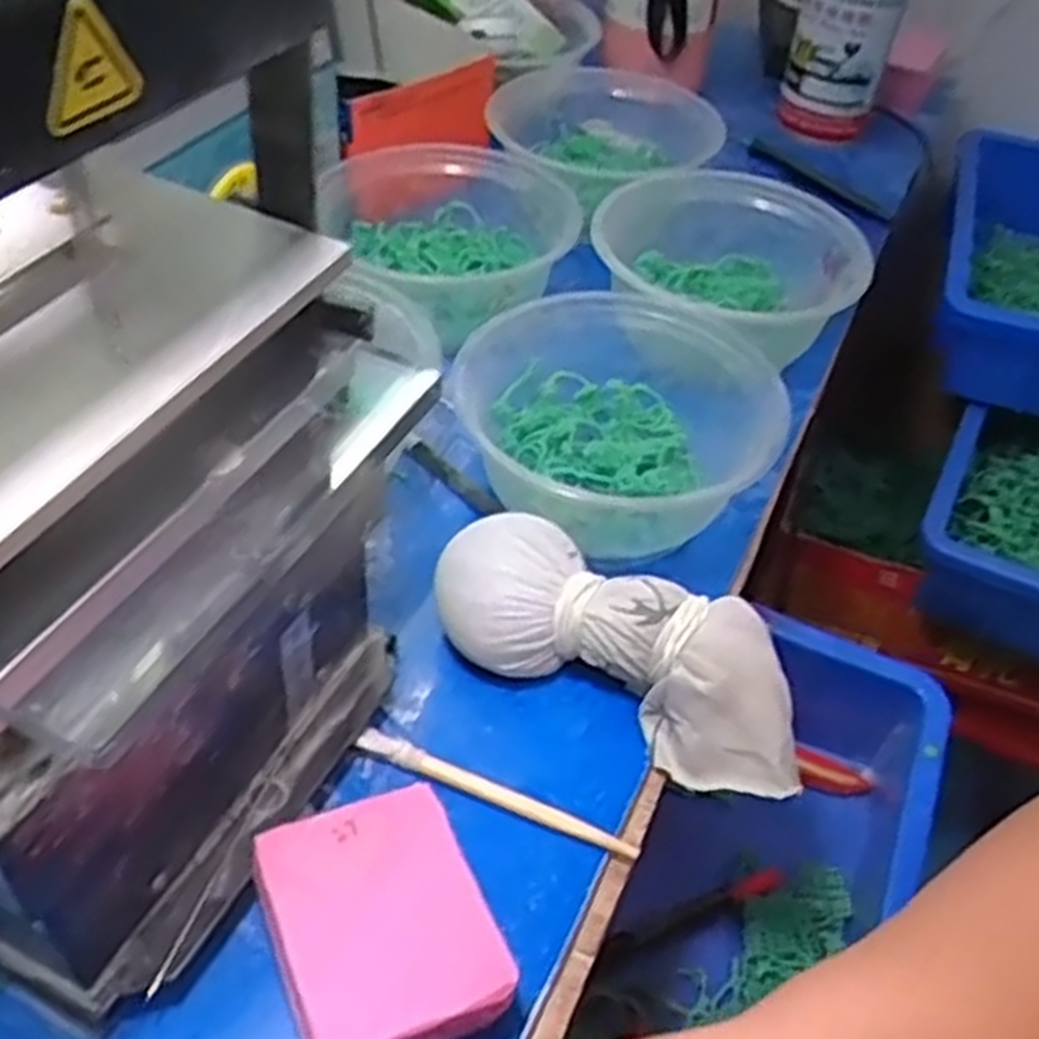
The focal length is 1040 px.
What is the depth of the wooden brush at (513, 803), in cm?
35.6
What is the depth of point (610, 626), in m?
0.357
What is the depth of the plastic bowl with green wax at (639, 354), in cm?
44.4
